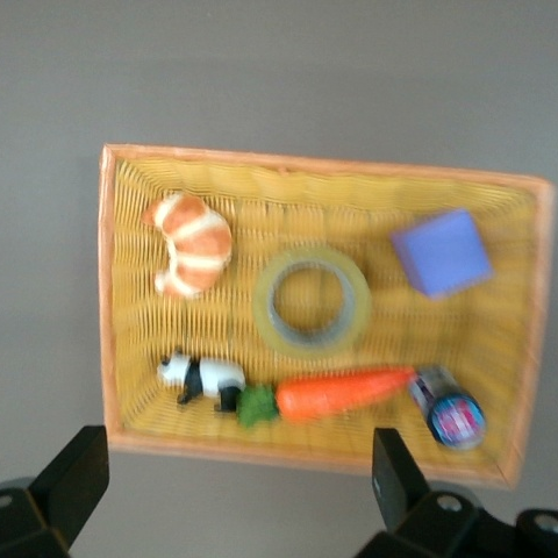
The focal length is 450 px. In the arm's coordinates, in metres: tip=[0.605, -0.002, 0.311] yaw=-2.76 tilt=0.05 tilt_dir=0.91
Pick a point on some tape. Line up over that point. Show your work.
Tape: pixel (262, 303)
Going straight down, the gripper lands at: (270, 317)
Gap right in the image ≈ -0.007 m
Gap up in the image ≈ 0.014 m
Image right, in the arm's axes = (cos(yaw), sin(yaw)) = (cos(-2.76), sin(-2.76)) = (-0.928, -0.372)
Image up, in the arm's axes = (-sin(yaw), cos(yaw)) = (0.372, -0.928)
Move = gap right * image right + gap up * image up = -0.007 * (-0.928, -0.372) + 0.014 * (0.372, -0.928) = (0.012, -0.010) m
Target = tip + move = (0.605, -0.002) + (0.012, -0.010) = (0.617, -0.012) m
Length of the move = sqrt(0.012^2 + (-0.010)^2) = 0.016 m
Lined up to begin with (within 0.02 m)? 0.016 < 0.02, so yes
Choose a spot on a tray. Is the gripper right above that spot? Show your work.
Tray: pixel (322, 166)
Going straight down, the gripper lands at: (270, 317)
Gap right in the image ≈ 0.049 m
Gap up in the image ≈ 0.136 m
Image right, in the arm's axes = (cos(yaw), sin(yaw)) = (cos(-2.76), sin(-2.76)) = (-0.928, -0.372)
Image up, in the arm's axes = (-sin(yaw), cos(yaw)) = (0.372, -0.928)
Move = gap right * image right + gap up * image up = 0.049 * (-0.928, -0.372) + 0.136 * (0.372, -0.928) = (0.005, -0.144) m
Target = tip + move = (0.605, -0.002) + (0.005, -0.144) = (0.610, -0.146) m
Length of the move = sqrt(0.005^2 + (-0.144)^2) = 0.144 m
Lined up (within 0.02 m)? 0.144 >= 0.02, so no
